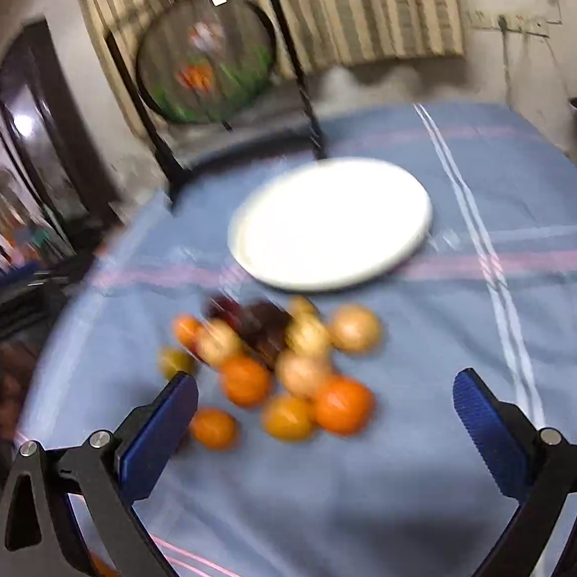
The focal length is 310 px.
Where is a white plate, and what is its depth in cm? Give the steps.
Position in the image: (332, 223)
Edges: (230, 251), (429, 198)
Apparent span = sqrt((429 - 230)^2 + (251 - 198)^2) = 206 px
True span: about 25.3 cm
Depth = focal length * true span / apparent span = 310 * 25.3 / 206 = 38.1 cm
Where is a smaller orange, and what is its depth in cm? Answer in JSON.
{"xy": [212, 426], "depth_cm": 22.5}
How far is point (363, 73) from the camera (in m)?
0.956
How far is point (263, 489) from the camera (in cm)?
20.4
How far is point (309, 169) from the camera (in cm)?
46.7
